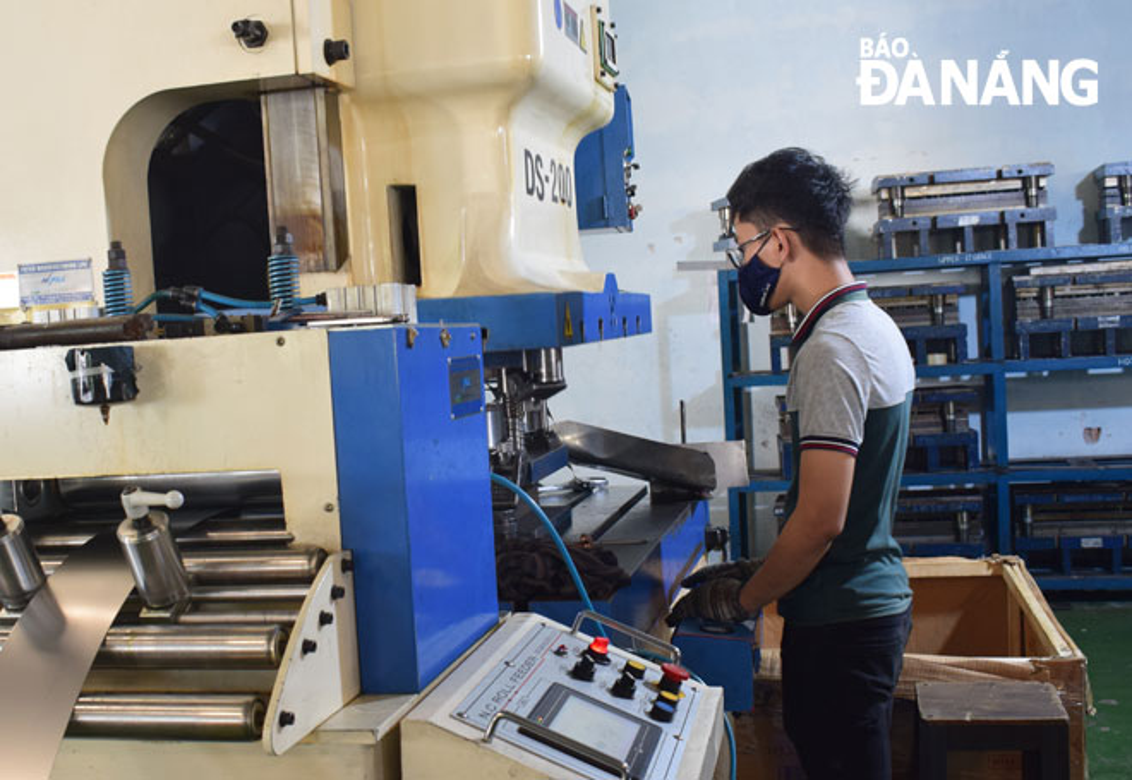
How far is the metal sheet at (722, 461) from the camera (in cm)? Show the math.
Edge pixels: (687, 446), (745, 446)
True size ~ 15.0 cm
Size in pixels = 745 - 687 = 58 px
Focal length ~ 1000 px
Depth = focal length * true size / size in pixels = 1000 * 15.0 / 58 = 258.6 cm
